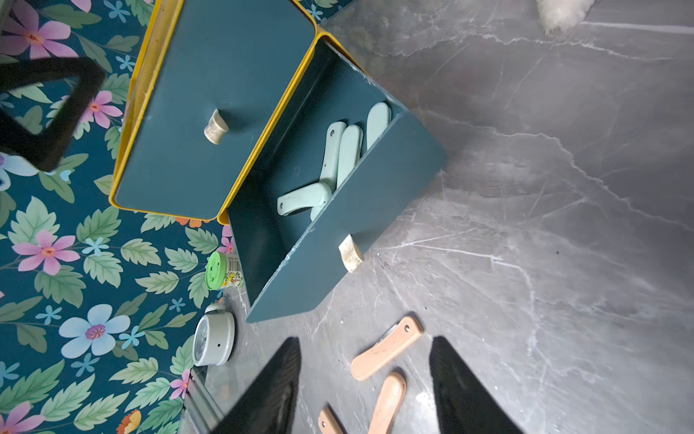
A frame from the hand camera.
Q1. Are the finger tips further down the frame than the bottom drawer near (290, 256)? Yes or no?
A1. Yes.

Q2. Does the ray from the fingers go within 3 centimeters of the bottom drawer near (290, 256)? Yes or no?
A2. no

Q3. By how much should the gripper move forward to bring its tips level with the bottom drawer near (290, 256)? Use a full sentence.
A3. In the pointing direction, the distance still to close between the jaws and the bottom drawer near (290, 256) is 6.9 centimeters.

